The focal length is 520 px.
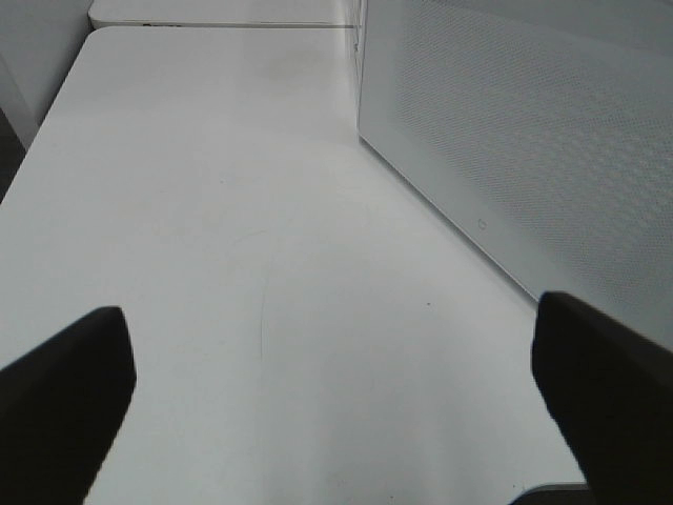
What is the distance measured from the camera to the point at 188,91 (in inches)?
23.95

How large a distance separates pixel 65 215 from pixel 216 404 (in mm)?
241

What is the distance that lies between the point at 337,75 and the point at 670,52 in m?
0.422

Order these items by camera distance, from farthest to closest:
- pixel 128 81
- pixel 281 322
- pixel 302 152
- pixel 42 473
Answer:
1. pixel 128 81
2. pixel 302 152
3. pixel 281 322
4. pixel 42 473

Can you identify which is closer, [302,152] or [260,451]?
[260,451]

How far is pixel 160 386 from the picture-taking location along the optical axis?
1.228ft

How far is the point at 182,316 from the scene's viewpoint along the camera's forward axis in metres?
0.412

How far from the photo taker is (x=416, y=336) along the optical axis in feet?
1.325

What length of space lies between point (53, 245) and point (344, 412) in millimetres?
292

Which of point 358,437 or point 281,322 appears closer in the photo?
point 358,437

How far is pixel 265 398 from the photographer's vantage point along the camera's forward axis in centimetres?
37.0

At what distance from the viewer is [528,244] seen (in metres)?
0.399

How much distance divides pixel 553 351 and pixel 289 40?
641 mm

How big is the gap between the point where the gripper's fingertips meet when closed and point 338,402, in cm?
26.4

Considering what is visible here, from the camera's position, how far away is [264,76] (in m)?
0.630

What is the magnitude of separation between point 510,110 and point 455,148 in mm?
69

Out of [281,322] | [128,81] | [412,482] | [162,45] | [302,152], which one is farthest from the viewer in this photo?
[162,45]

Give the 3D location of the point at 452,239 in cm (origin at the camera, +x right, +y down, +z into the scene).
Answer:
(10.7, 0.9, 46.8)

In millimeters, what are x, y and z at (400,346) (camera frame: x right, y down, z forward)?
(50, 90, 398)

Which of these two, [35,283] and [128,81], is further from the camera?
[128,81]

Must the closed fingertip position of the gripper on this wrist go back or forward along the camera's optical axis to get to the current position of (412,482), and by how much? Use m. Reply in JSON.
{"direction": "forward", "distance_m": 0.215}

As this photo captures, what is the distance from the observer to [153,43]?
2.211ft

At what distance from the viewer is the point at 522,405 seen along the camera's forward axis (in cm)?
37.0

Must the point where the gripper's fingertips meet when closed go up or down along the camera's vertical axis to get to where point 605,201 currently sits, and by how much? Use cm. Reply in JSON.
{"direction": "up", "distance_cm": 4.9}

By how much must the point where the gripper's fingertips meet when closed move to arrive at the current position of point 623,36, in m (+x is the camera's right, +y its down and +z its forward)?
(0.150, -0.132, 0.151)

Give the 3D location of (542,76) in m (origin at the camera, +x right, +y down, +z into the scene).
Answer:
(0.128, -0.095, 0.324)

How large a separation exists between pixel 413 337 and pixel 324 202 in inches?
6.27
